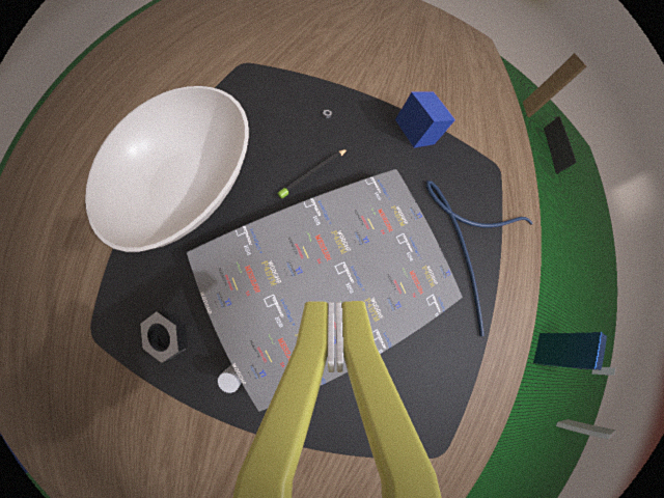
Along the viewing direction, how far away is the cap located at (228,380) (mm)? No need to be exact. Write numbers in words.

one hundred forty-seven millimetres

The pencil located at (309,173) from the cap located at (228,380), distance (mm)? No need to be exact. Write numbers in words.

one hundred ninety-five millimetres

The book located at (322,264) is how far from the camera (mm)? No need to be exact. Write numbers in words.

one hundred eighty-two millimetres

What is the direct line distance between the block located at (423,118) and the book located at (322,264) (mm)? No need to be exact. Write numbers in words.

one hundred ninety-six millimetres

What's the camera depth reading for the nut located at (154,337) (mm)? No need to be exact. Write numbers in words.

one hundred sixty millimetres

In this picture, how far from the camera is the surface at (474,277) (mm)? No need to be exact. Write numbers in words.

two hundred thirty millimetres

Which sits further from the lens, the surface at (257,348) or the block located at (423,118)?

the block located at (423,118)

